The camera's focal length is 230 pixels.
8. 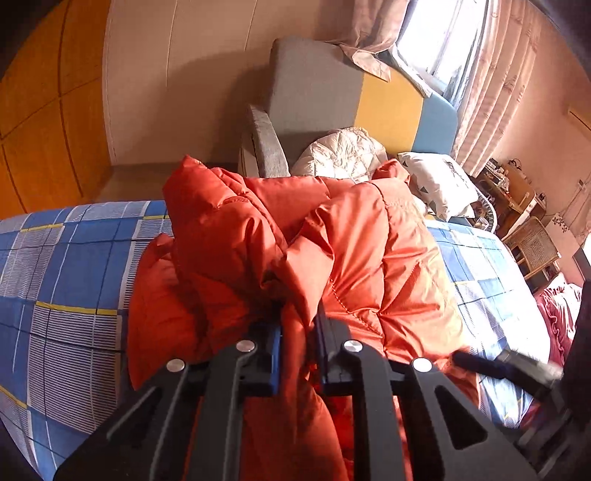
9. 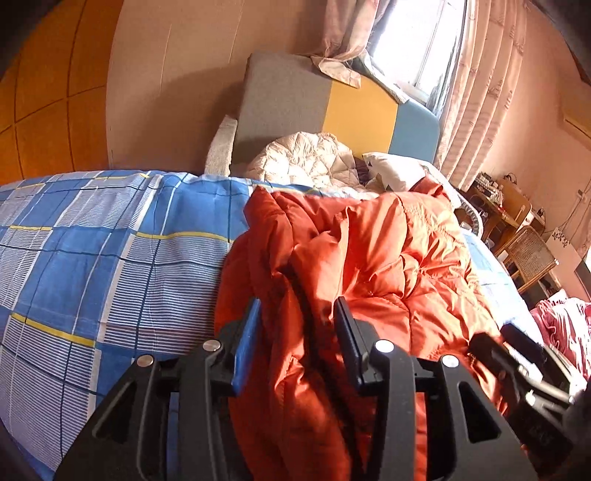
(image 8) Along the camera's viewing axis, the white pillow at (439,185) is 28.3 inches out.
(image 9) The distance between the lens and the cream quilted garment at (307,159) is 30.5 inches.
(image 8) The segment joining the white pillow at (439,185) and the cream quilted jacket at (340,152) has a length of 16.1 inches.
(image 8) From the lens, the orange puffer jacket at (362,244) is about 5.1 inches away.
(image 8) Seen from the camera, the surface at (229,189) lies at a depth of 4.9 inches.
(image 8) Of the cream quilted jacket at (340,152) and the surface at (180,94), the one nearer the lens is the cream quilted jacket at (340,152).
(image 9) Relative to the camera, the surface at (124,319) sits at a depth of 6.4 inches.
